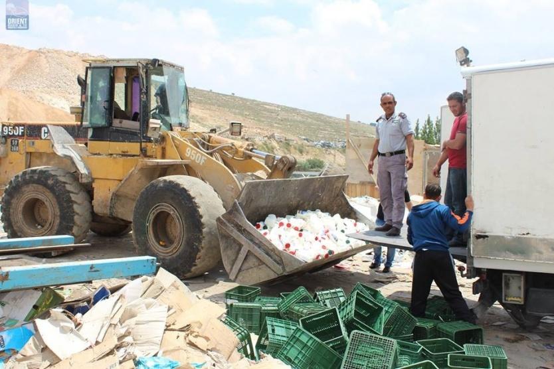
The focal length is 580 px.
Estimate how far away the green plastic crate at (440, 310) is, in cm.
602.3
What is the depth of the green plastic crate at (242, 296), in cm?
622.7
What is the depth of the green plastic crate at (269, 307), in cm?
571.1
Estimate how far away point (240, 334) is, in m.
4.953
